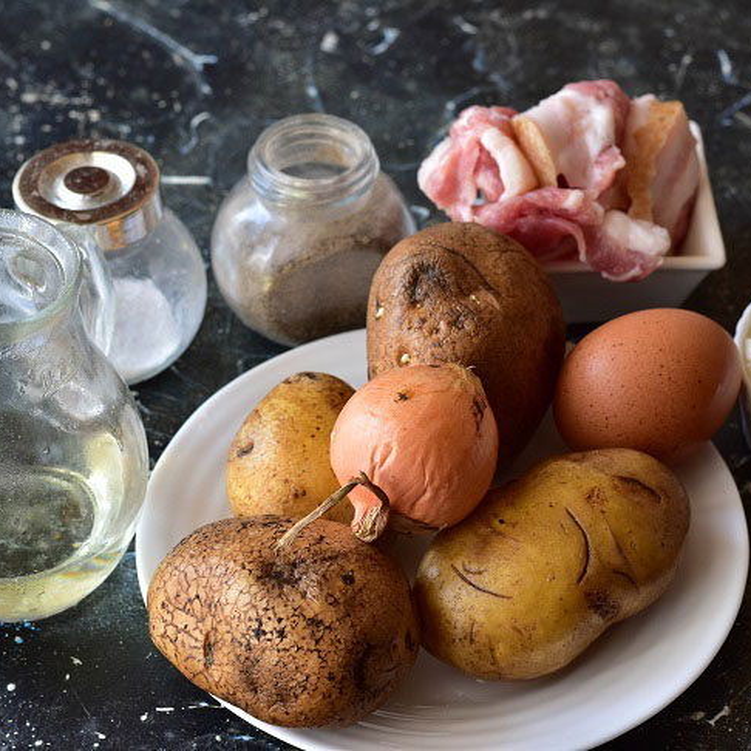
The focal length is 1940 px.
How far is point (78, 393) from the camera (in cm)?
60.2
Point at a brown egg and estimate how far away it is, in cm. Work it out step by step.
Location: (648, 383)
Opposite edges: (555, 410), (737, 359)
Span in pixels = sqrt((737 - 555)^2 + (410 - 359)^2) = 189 px
Actual span ≈ 6.0 cm
Distance from the camera = focal length * actual span / span in pixels = 1940 * 6.0 / 189 = 61.6 cm
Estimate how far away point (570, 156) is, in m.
0.686
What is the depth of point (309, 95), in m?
0.827
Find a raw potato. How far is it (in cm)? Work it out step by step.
Location: (550, 563)
Opposite edges: (424, 643), (677, 479)
Span in pixels = sqrt((677 - 424)^2 + (643 - 479)^2) = 302 px
Actual span ≈ 9.0 cm
Distance from the camera = focal length * actual span / span in pixels = 1940 * 9.0 / 302 = 57.8 cm
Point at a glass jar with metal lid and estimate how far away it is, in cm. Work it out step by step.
Location: (125, 244)
Opposite edges: (67, 142), (181, 353)
Span in pixels = sqrt((181 - 67)^2 + (353 - 142)^2) = 240 px
Actual span ≈ 8.3 cm
Distance from the camera = focal length * actual span / span in pixels = 1940 * 8.3 / 240 = 67.1 cm
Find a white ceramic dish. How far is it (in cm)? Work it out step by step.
Location: (660, 282)
Opposite edges: (566, 319), (717, 221)
Span in pixels = sqrt((717 - 566)^2 + (319 - 221)^2) = 180 px
Actual span ≈ 6.5 cm
Distance from the camera = focal length * actual span / span in pixels = 1940 * 6.5 / 180 = 70.1 cm
